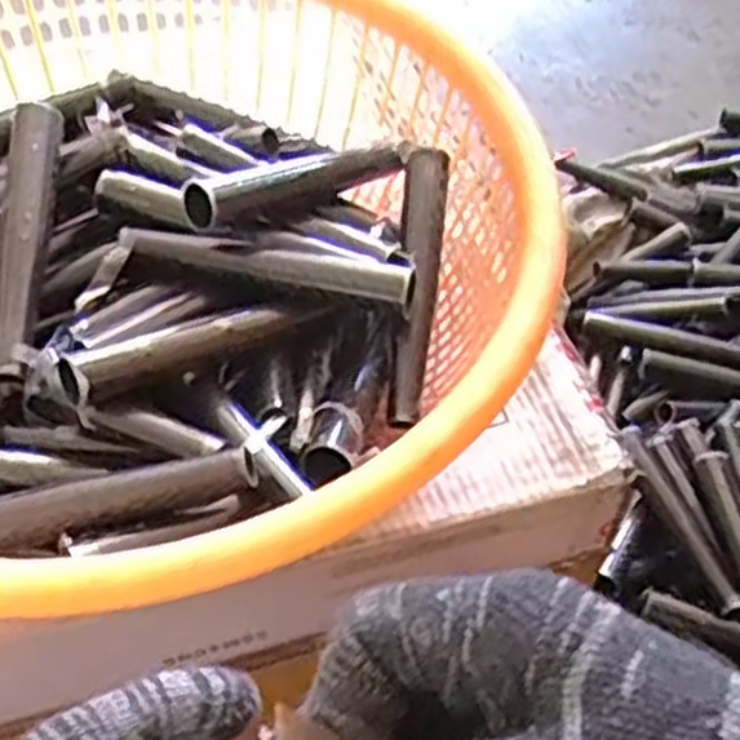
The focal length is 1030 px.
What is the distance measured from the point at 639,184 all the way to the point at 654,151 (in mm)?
71

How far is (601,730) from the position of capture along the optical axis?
0.683 ft

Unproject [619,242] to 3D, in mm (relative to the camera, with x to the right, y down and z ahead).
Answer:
(241, -123, 991)

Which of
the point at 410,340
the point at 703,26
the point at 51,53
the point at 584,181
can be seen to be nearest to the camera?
the point at 410,340

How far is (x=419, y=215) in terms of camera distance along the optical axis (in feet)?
1.733

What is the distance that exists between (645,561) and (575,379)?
0.851 ft

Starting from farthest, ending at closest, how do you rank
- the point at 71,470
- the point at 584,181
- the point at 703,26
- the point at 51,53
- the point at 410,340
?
1. the point at 703,26
2. the point at 584,181
3. the point at 51,53
4. the point at 410,340
5. the point at 71,470

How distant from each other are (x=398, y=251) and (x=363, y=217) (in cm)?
4.7

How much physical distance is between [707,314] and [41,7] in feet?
1.895

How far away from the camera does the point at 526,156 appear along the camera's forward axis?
0.480 metres

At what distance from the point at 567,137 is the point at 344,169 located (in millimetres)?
656

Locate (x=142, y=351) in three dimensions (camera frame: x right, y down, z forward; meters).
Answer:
(-0.100, -0.008, 0.451)

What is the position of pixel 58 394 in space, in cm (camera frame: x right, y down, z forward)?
(-14.0, 1.1, 46.4)

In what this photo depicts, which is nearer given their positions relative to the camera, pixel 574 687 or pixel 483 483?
pixel 574 687

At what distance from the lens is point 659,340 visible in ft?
2.821

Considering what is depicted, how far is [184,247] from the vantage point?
0.500m

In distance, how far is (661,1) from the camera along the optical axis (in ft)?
4.141

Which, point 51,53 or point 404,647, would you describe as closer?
point 404,647

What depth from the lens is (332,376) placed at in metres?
0.507

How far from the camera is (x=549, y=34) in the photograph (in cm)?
123.3

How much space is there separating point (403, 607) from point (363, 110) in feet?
1.332

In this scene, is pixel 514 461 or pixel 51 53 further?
pixel 51 53

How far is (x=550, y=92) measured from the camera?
3.861ft
